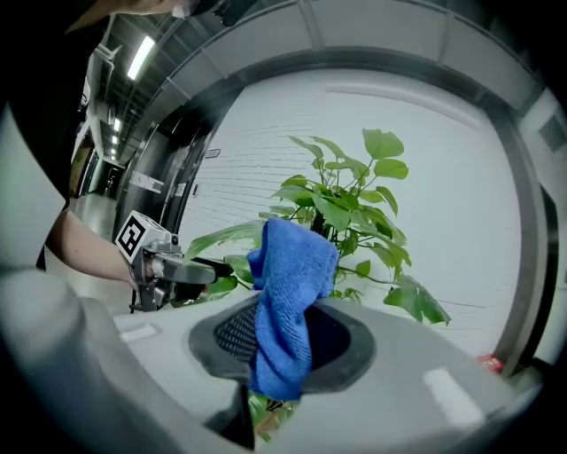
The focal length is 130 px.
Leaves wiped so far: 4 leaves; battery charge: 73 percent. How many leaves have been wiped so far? 4 leaves
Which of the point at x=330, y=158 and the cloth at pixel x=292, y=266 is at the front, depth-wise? cloth at pixel x=292, y=266
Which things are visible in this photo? A blue cloth, a green leafy plant, a white brick wall, ceiling lights, a person's arm and a gripper with a black-and-white marker are visible.
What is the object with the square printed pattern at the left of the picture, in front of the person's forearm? It is a mechanical gripper device bearing a black-and-white marker.
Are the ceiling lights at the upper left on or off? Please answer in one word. On
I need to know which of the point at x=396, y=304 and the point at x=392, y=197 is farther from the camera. point at x=392, y=197
